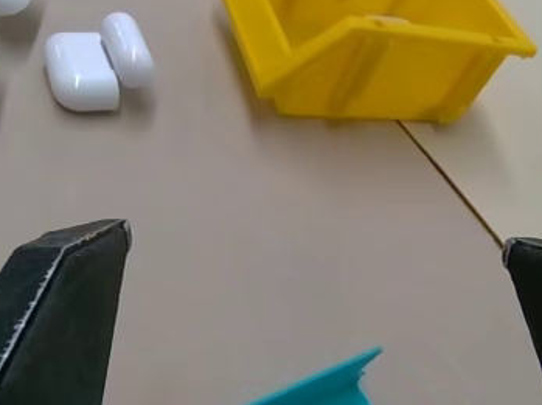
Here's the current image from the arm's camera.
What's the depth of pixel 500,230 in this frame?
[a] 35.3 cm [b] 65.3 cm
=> a
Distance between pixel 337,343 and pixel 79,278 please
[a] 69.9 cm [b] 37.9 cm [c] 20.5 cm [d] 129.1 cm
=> c
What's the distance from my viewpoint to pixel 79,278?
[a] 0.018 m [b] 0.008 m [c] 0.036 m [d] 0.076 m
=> d
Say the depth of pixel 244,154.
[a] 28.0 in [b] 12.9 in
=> b
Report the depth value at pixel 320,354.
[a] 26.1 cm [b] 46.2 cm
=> a
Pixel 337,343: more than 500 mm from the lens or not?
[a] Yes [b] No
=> b
